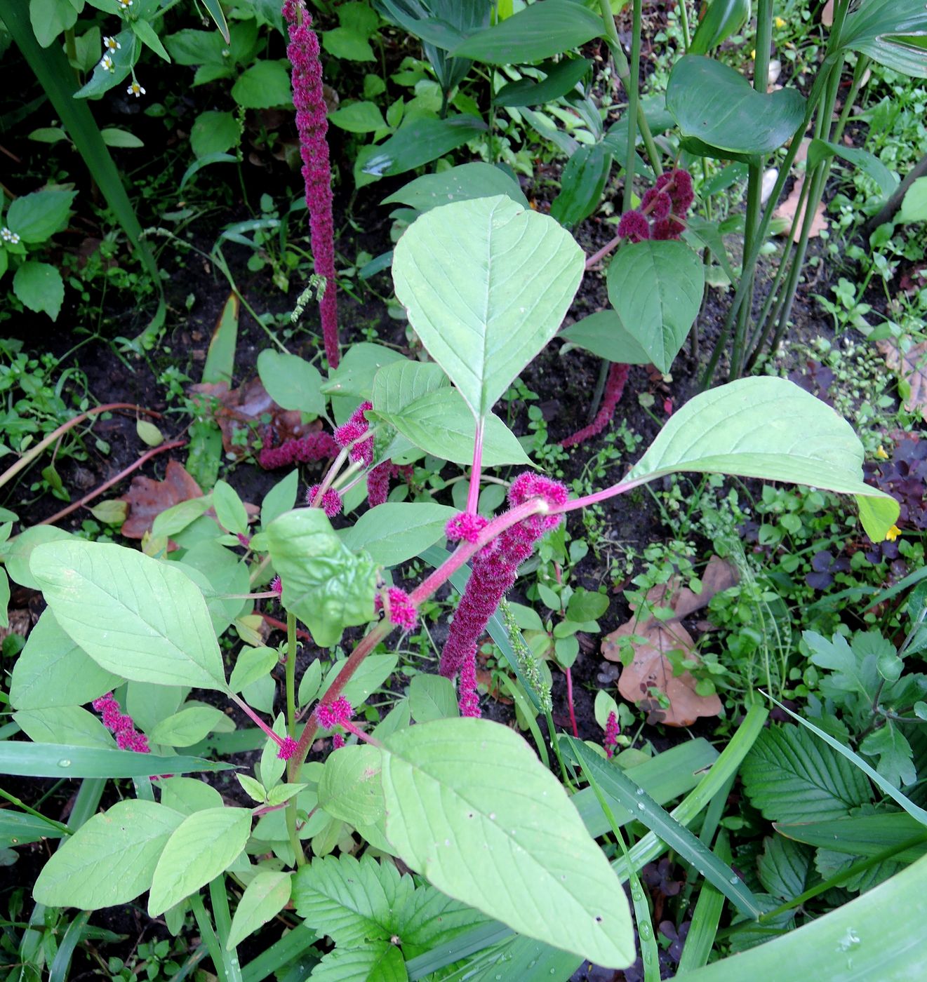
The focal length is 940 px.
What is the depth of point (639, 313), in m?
0.593
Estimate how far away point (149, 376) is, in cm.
83.4
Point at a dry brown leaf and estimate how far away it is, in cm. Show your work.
Position in the image: (251, 415)
Edge pixels: (191, 393), (320, 428)
Size in pixels = √((320 − 191)² + (428 − 393)²) = 134 px
Physical size ≈ 11.5 cm
Depth = focal length × physical size ÷ size in pixels = 940 × 11.5 ÷ 134 = 80.7 cm
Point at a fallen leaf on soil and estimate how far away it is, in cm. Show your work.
Position in the image: (665, 642)
Edge pixels: (649, 721), (712, 556)
Size in pixels = √((712 − 649)² + (721 − 556)²) = 177 px
Physical size ≈ 13.5 cm
Depth = focal length × physical size ÷ size in pixels = 940 × 13.5 ÷ 177 = 71.7 cm
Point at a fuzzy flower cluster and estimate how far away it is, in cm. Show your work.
Position in the image: (496, 581)
Edge pixels: (461, 713), (543, 478)
Size in pixels = √((543 − 461)² + (713 − 478)²) = 249 px
Physical size ≈ 11.3 cm
Depth = focal length × physical size ÷ size in pixels = 940 × 11.3 ÷ 249 = 42.7 cm
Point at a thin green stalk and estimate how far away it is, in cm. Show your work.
Position in the image: (292, 733)
Edge pixels: (290, 611), (297, 864)
Size in pixels = √((297 − 290)² + (864 − 611)²) = 253 px
Physical size ≈ 13.0 cm
Depth = focal length × physical size ÷ size in pixels = 940 × 13.0 ÷ 253 = 48.3 cm
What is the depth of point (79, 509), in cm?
77.2
